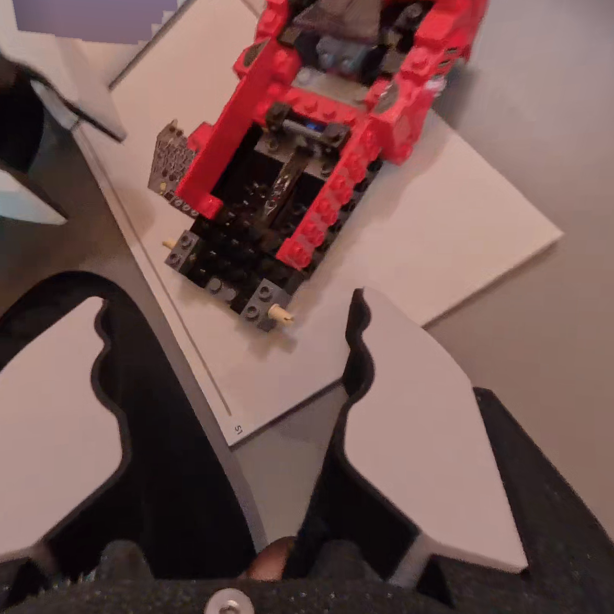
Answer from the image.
(1) What's farther from the viewpoint: the spot at pixel (297, 58) or the spot at pixel (161, 72)?
Solution: The spot at pixel (161, 72)
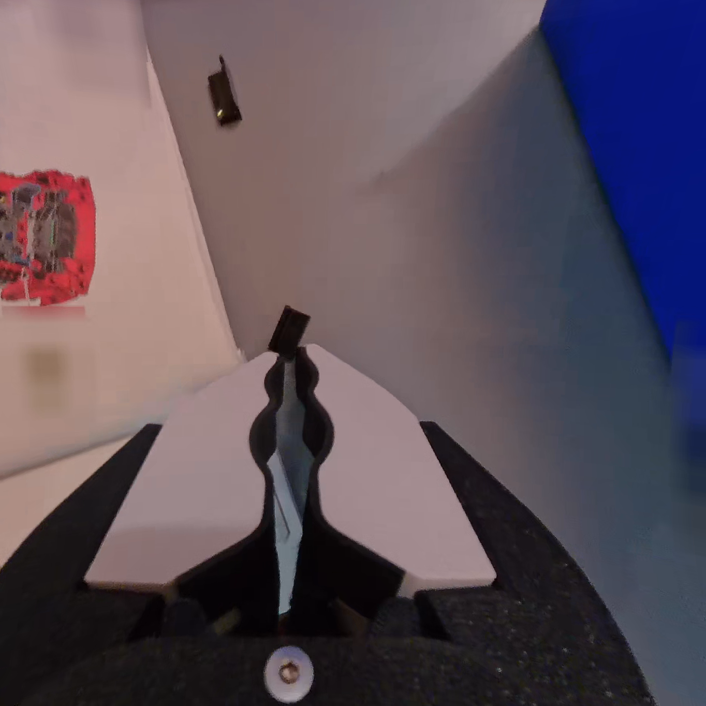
(2) What's farther from the viewpoint: the spot at pixel (266, 514) or the spot at pixel (490, 319)?
Solution: The spot at pixel (490, 319)
